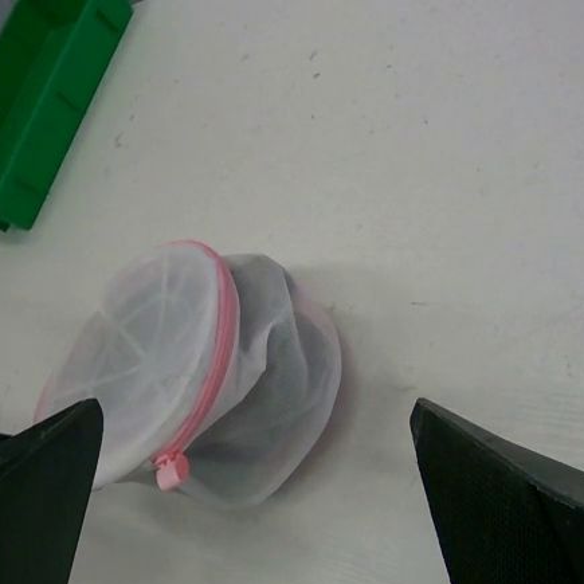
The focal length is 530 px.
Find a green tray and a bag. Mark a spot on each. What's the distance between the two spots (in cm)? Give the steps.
Green tray: at (78, 32), depth ≈ 65.4 cm
Bag: at (210, 361), depth ≈ 26.7 cm
Gap in the image plane ≈ 43.7 cm
Depth gap = 65.4 - 26.7 = 38.7 cm
Distance = √(gap in the image plane² + depth gap²) = √(43.7² + 38.7²) = 58.4 cm
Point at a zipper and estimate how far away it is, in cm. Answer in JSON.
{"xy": [171, 462], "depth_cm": 25.3}
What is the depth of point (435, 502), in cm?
12.8
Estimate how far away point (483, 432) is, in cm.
10.9
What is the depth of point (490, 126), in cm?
35.7
